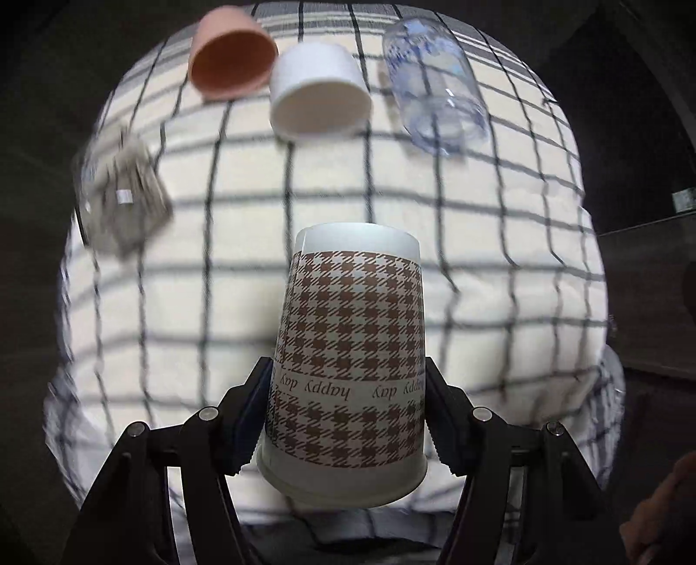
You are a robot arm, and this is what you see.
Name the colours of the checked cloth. Off-white with dark lines
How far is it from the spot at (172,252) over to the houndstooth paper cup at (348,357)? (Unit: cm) about 16.6 cm
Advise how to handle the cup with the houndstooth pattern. Grip it gently around its sides so that its thin wall isn't crushed.
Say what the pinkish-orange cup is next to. The pinkish-orange cup is next to a plain white cup.
